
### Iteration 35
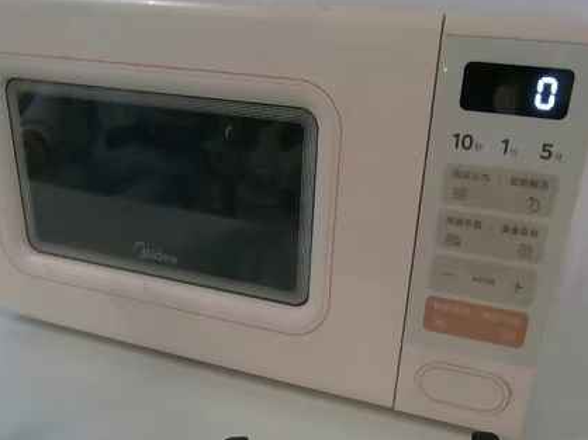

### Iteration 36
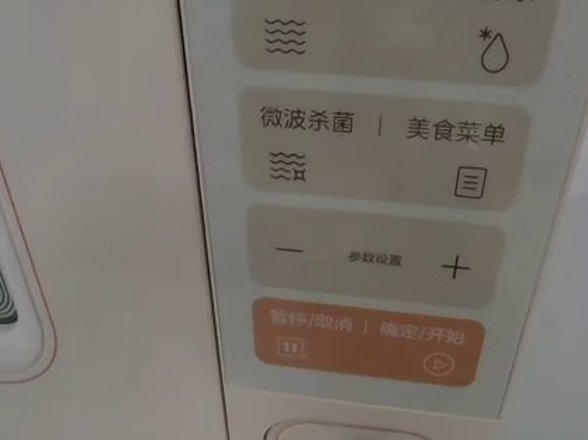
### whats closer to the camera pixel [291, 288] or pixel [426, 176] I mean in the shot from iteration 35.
pixel [426, 176]


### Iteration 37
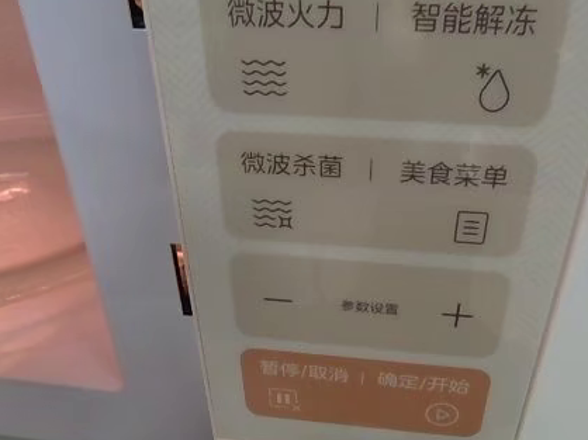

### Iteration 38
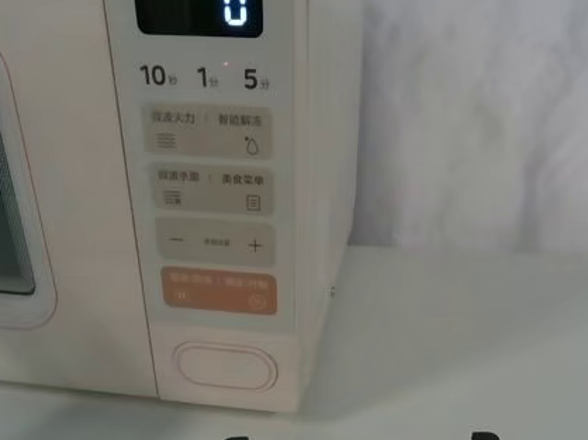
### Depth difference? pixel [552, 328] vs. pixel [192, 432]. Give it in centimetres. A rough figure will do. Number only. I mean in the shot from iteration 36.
10

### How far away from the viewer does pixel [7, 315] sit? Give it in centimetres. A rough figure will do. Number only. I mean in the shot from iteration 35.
47

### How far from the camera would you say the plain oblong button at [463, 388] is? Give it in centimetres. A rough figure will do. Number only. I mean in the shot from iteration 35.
33

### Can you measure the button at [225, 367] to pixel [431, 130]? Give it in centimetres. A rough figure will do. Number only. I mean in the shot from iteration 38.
37

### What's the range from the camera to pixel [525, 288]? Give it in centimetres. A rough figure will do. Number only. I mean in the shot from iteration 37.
11

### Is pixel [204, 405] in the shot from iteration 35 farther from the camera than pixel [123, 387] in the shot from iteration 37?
Yes

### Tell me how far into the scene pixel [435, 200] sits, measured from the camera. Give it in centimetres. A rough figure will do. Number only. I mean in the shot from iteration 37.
10

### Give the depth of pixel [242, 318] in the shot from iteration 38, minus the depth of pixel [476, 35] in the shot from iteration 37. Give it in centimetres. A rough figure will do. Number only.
19

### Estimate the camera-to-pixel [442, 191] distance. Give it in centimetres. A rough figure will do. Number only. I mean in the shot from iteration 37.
10

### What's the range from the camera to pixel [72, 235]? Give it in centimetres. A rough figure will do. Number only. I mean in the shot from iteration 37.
27

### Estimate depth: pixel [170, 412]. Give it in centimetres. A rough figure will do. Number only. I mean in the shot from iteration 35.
36

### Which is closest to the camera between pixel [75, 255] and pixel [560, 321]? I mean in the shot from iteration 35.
pixel [75, 255]

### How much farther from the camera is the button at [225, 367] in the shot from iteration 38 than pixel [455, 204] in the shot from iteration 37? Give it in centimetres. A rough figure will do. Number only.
19

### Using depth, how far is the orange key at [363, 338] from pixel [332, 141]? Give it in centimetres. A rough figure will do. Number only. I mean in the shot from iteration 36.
5

